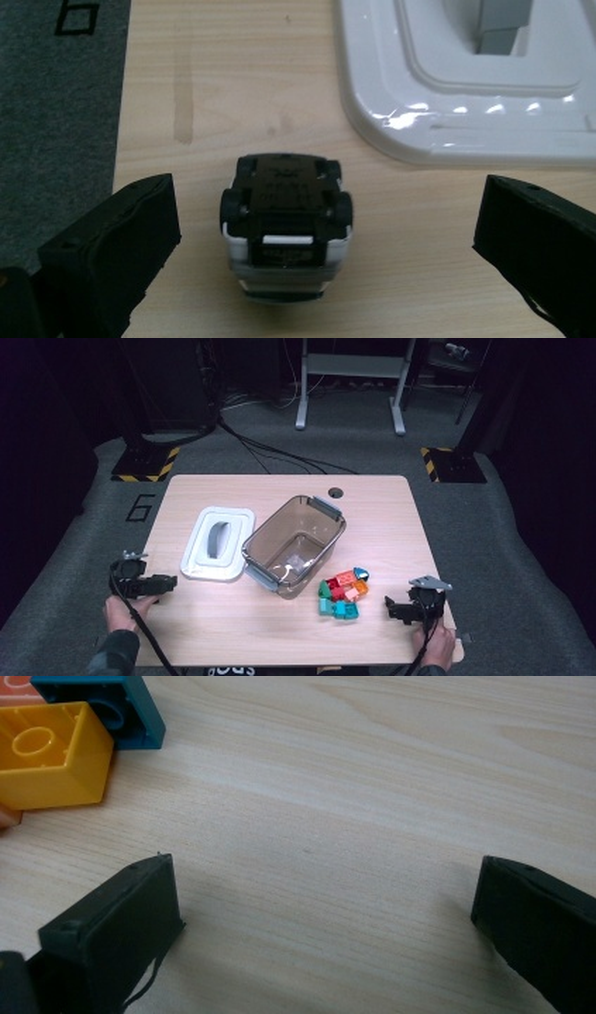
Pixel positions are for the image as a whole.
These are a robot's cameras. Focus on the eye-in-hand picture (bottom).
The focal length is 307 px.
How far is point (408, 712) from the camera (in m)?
0.139
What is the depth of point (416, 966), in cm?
9.0
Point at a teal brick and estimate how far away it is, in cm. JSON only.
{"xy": [105, 709], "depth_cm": 11.5}
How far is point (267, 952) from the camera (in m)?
0.092
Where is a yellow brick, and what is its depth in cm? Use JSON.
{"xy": [48, 754], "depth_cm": 10.0}
